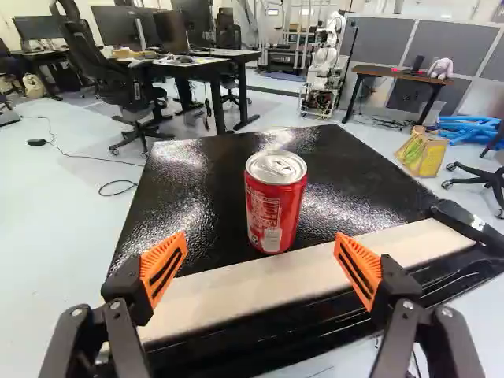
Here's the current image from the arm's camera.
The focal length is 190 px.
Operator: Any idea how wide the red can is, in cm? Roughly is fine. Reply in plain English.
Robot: I'd estimate 5 cm.
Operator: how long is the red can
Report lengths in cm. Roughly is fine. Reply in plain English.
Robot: Roughly 11 cm.
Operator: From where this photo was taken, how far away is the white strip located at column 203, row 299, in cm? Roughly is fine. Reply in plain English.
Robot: Estimated at 18 cm.
